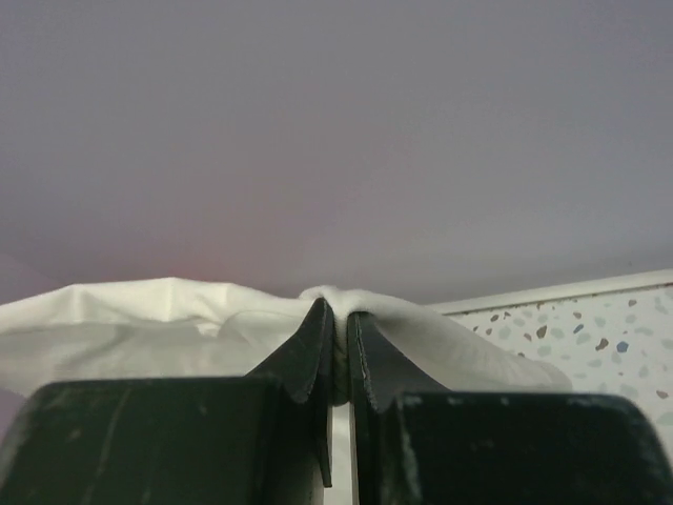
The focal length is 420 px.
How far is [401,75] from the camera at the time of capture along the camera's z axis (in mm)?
357

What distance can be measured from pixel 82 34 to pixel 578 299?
0.654 metres

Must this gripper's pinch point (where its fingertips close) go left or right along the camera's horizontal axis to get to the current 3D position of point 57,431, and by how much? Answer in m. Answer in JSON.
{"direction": "left", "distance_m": 0.021}

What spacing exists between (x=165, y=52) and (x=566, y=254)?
1.697 ft

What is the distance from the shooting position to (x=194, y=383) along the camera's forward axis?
34 millimetres

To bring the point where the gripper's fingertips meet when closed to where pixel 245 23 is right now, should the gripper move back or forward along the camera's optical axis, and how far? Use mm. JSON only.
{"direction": "forward", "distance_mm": 183}

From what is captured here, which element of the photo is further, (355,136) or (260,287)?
(260,287)

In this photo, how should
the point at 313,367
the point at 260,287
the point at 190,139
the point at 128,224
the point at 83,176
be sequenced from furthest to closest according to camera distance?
the point at 260,287 > the point at 128,224 > the point at 83,176 > the point at 190,139 > the point at 313,367

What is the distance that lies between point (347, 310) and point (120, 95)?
39.4cm

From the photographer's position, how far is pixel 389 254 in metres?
0.590

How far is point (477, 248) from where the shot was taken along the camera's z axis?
561mm

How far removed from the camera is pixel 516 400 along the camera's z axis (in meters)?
0.033

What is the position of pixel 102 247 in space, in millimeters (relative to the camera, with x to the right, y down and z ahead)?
(-384, -18, 650)

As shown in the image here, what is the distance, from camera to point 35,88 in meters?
0.404

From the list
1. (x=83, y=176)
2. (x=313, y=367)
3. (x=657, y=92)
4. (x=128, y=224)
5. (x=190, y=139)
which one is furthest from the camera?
(x=128, y=224)

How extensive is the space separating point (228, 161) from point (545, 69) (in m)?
0.327

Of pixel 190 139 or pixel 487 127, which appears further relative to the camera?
pixel 190 139

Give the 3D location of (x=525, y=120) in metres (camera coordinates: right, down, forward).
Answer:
(0.168, -0.129, 0.382)

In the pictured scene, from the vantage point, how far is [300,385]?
74mm

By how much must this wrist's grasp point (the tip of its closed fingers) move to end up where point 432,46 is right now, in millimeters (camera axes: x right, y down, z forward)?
(73, -191, 185)

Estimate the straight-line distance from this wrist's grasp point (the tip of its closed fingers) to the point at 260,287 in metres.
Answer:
0.585

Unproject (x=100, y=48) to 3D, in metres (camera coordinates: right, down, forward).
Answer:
(-0.217, -0.186, 0.362)

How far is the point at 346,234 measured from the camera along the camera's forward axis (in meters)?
0.562

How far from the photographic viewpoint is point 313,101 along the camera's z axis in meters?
0.389

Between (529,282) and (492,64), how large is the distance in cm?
37.6

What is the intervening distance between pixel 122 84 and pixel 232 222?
21.6 centimetres
